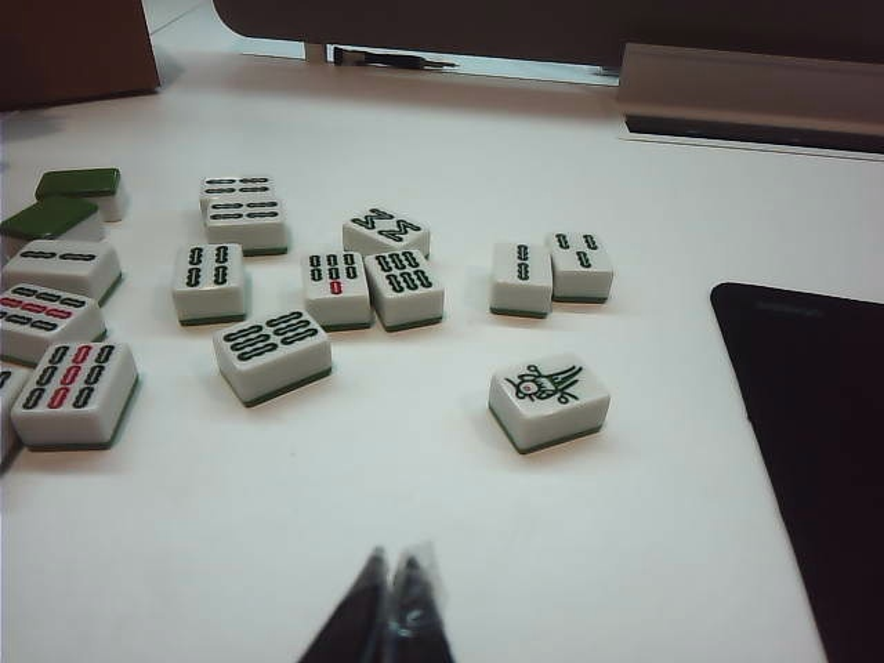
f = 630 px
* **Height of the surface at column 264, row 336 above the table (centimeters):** 2.2
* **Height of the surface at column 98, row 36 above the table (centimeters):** 5.5
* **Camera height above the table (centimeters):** 20.5
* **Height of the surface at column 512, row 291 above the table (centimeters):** 1.5
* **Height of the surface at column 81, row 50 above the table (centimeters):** 4.5
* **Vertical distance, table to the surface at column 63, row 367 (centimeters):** 2.2
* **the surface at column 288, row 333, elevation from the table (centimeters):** 2.3
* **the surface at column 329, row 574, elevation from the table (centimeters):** 0.0
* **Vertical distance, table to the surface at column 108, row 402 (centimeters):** 1.7
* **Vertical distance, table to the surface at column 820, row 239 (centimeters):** 0.0
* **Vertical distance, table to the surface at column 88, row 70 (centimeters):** 2.7
